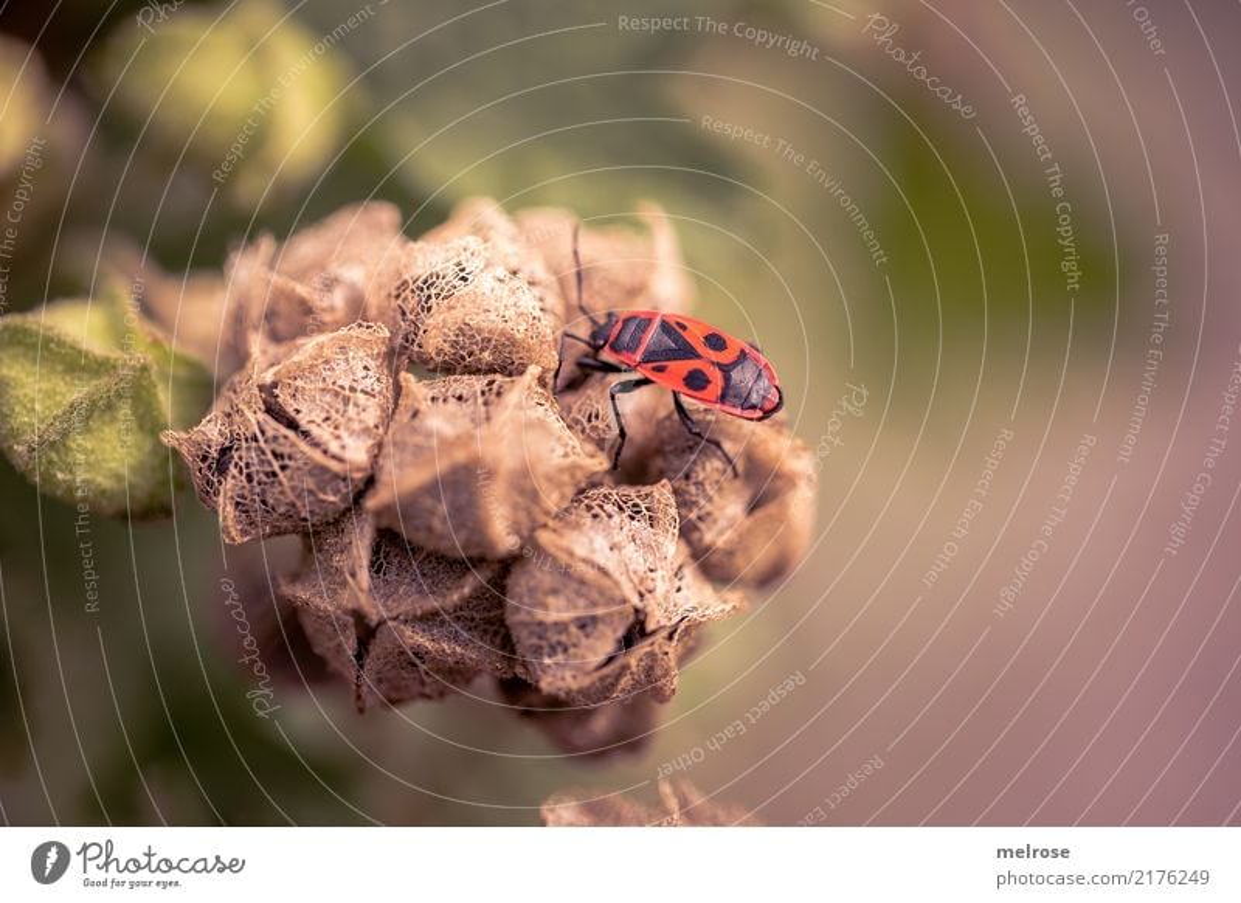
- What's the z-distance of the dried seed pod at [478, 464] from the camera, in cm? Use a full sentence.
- The distance between the camera and the dried seed pod at [478, 464] comes out to 4.5 cm.
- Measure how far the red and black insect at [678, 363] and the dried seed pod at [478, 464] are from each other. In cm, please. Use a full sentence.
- The actual distance between the red and black insect at [678, 363] and the dried seed pod at [478, 464] is close to 1.4 cm.
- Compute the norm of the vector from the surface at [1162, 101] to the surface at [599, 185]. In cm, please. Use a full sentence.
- A straight line from the surface at [1162, 101] to the surface at [599, 185] would be 3.6 cm long.
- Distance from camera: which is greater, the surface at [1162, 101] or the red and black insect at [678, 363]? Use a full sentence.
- Between the surface at [1162, 101] and the red and black insect at [678, 363], the more distant from the lens is the surface at [1162, 101].
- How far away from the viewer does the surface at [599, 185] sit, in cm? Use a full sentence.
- The depth of the surface at [599, 185] is 7.1 cm.
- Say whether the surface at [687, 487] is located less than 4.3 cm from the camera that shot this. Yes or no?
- No
